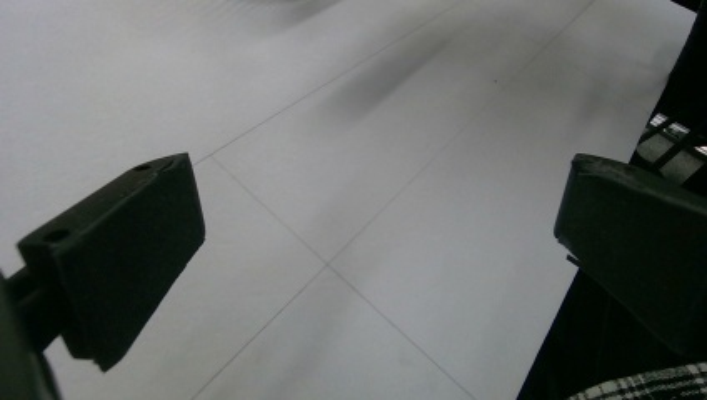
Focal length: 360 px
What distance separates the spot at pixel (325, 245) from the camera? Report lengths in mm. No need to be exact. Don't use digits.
One hundred ninety-two millimetres.
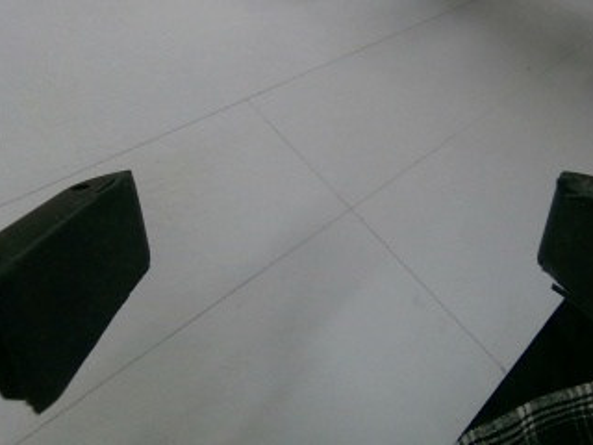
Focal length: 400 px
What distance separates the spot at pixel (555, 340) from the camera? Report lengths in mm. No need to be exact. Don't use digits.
One hundred ninety-four millimetres.
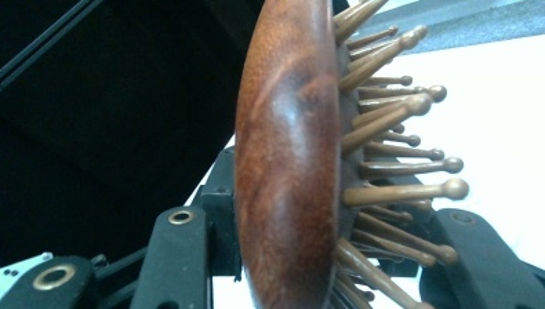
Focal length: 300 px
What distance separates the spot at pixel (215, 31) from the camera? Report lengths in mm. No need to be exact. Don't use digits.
One thousand three hundred eighteen millimetres.
